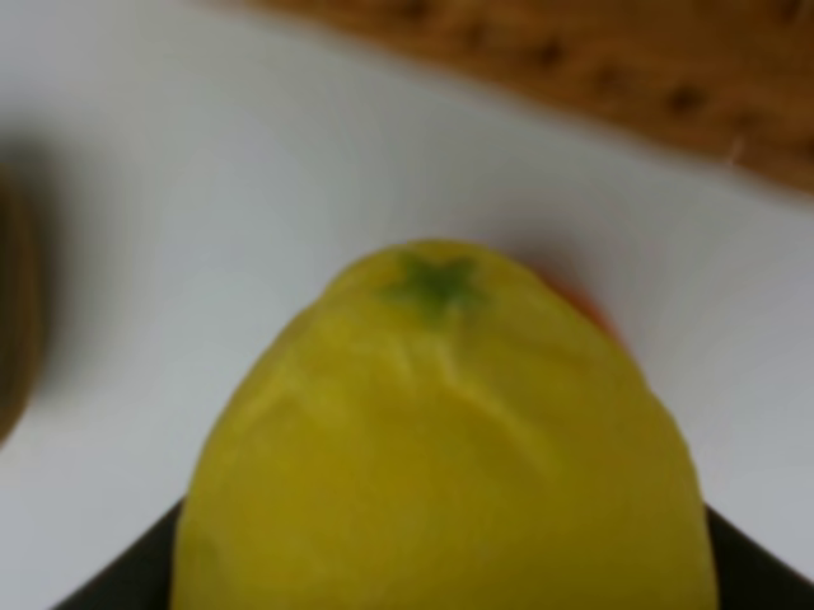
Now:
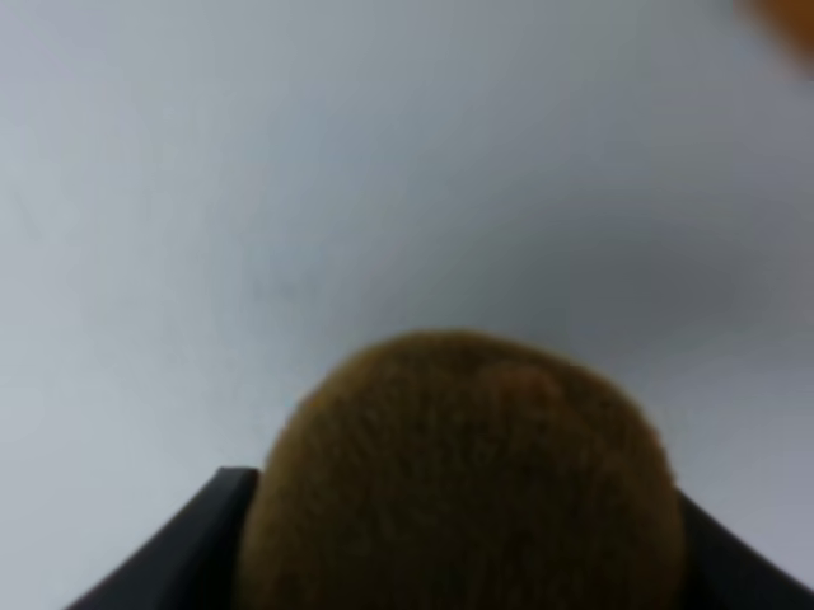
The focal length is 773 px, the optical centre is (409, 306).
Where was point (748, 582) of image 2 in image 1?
on the gripper
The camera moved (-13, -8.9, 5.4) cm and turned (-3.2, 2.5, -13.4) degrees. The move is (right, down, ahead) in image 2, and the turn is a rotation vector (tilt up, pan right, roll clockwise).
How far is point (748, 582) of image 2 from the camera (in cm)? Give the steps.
Match in image 1: it moves with the camera, so can't triangulate
Depth ≈ 9.7 cm
